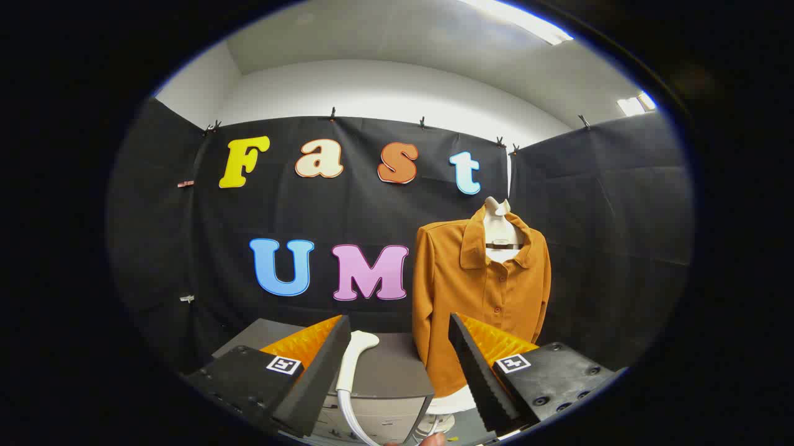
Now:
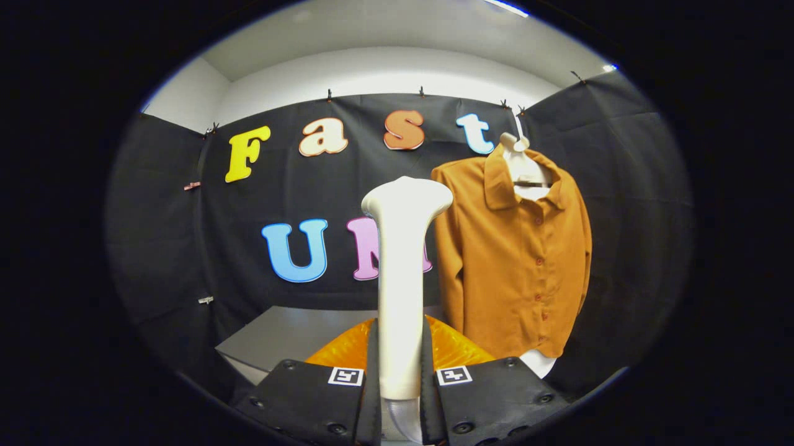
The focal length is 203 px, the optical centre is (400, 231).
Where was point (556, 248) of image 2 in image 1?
[514, 300]
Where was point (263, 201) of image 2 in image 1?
[253, 213]
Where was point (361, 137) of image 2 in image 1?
[356, 165]
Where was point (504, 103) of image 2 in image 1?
[499, 140]
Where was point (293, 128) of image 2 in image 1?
[292, 143]
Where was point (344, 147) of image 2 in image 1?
[339, 173]
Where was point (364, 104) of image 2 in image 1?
[364, 129]
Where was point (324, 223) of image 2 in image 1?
[311, 245]
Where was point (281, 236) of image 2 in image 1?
[268, 251]
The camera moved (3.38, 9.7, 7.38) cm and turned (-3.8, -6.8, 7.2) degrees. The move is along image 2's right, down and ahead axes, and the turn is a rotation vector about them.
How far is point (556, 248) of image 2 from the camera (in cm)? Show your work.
In image 1: (514, 300)
Lens distortion: too large to triangulate
Depth ≈ 36.3 cm
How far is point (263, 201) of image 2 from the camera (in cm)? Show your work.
In image 1: (253, 213)
Lens distortion: too large to triangulate
Depth ≈ 78.6 cm
